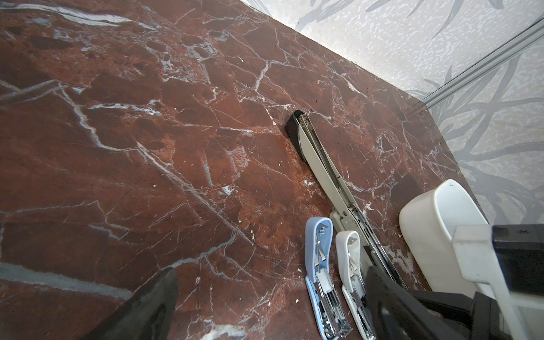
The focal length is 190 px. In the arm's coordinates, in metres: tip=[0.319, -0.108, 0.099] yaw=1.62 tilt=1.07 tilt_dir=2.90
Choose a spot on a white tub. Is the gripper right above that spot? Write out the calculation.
White tub: at (424, 235)
Where the gripper would land: (220, 284)
Offset right in the picture ~ 0.279 m
Offset up in the picture ~ 0.057 m
Picture right, in the arm's axes = (cos(yaw), sin(yaw)) = (cos(1.62), sin(1.62)) = (-0.049, 0.999)
Picture up, in the arm's axes = (-sin(yaw), cos(yaw)) = (-0.999, -0.049)
Move = offset right * picture right + offset up * picture up = 0.279 * (-0.049, 0.999) + 0.057 * (-0.999, -0.049) = (-0.071, 0.276) m
Goal = tip + move = (0.319, -0.108) + (-0.071, 0.276) = (0.248, 0.168) m
Distance to move = sqrt((-0.071)**2 + 0.276**2) = 0.285 m
Lined up (within 0.02 m)? 0.285 >= 0.02, so no
